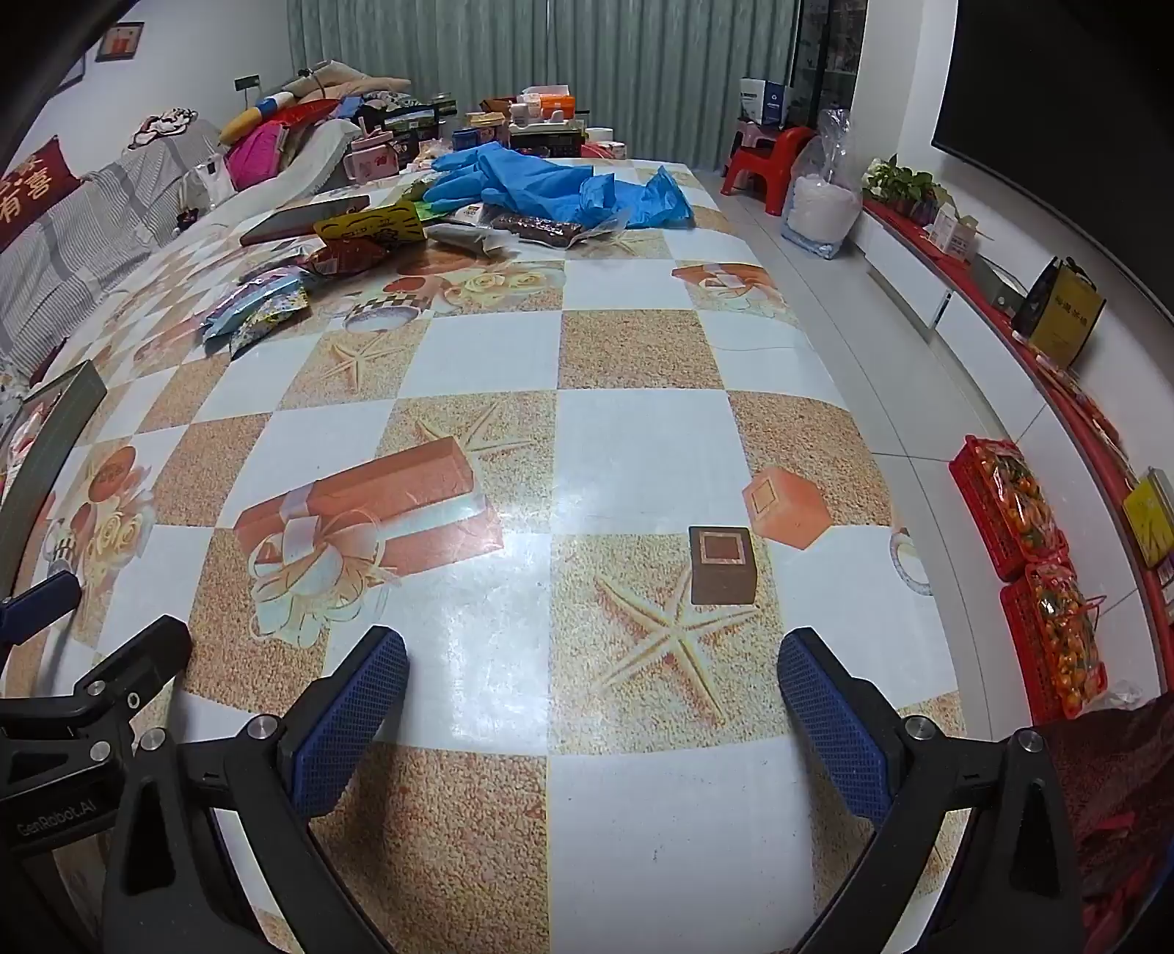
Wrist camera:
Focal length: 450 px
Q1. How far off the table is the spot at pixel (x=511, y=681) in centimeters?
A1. Approx. 0.0 cm.

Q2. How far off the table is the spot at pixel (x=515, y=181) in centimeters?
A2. Approx. 3.4 cm.

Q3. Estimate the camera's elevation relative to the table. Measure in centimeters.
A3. Approx. 11.3 cm.

